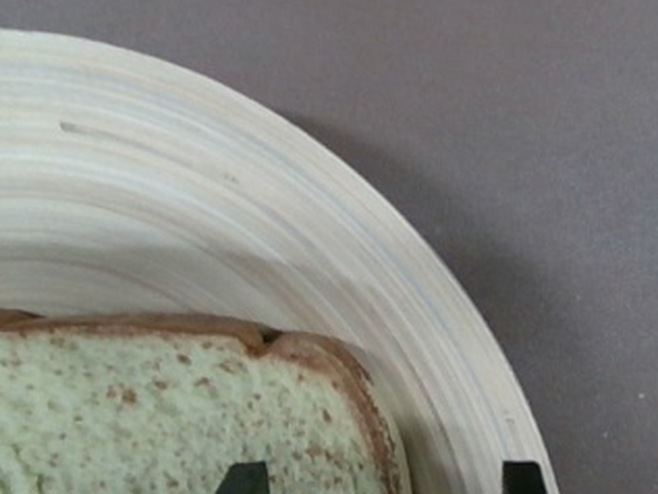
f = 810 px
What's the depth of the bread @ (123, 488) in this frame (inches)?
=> About 8.2 inches.
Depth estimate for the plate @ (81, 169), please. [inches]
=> About 8.7 inches.
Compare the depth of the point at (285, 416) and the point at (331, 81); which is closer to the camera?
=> The point at (285, 416).
